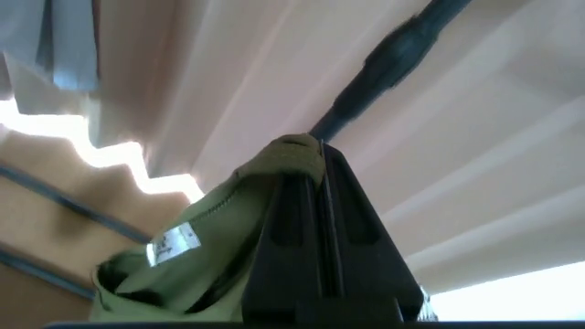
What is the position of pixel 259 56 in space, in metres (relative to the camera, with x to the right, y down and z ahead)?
(-0.054, -0.175, 0.474)

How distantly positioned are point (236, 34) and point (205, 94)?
0.140 metres

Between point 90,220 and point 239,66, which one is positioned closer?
point 239,66

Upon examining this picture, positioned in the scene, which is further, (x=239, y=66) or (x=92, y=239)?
(x=92, y=239)

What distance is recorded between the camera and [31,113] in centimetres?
69.9

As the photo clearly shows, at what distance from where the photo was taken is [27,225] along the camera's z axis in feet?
2.101

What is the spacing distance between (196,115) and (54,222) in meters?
0.421

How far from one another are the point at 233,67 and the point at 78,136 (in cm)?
51.7

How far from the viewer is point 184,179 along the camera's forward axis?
0.774 meters

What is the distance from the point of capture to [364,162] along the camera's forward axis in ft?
2.037

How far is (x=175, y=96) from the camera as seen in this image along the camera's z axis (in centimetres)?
56.7

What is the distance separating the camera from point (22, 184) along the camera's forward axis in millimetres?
671

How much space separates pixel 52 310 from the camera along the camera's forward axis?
0.619m

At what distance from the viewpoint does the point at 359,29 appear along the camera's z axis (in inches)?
16.43

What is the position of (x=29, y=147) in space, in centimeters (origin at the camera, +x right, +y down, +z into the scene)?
(-62.2, -4.5, 69.4)

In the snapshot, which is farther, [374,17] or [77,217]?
[77,217]

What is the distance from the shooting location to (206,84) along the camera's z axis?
20.93 inches

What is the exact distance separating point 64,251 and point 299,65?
0.652m

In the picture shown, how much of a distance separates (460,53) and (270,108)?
311mm

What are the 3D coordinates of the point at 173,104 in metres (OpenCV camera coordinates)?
(-0.236, -0.122, 0.585)

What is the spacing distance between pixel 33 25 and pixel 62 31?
45 mm
